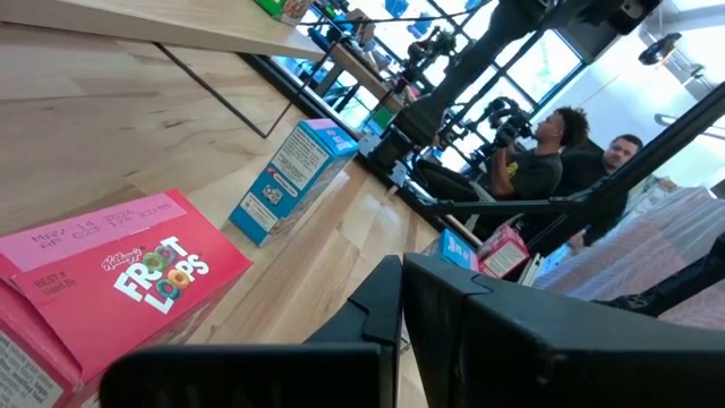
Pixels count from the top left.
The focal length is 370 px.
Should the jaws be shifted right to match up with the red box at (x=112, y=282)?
No
